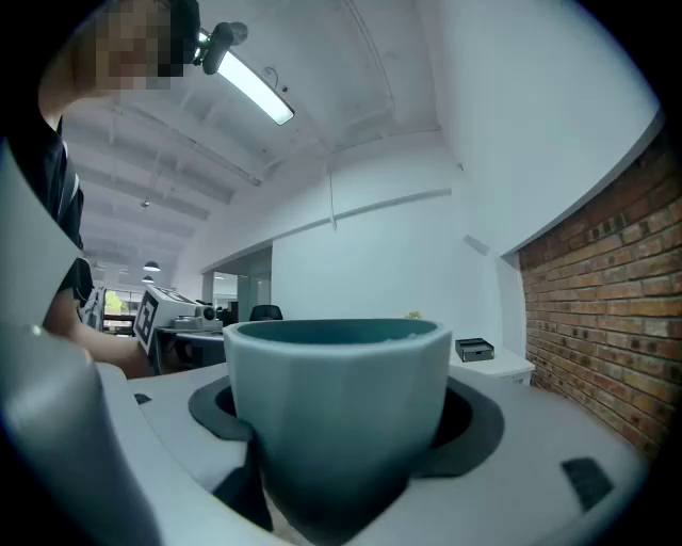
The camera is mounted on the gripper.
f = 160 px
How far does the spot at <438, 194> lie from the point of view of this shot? About 125.1 centimetres.
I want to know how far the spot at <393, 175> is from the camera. I'd estimate 141.7 centimetres.
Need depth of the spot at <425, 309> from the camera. Approximately 122.1 centimetres.
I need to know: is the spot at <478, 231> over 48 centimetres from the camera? yep
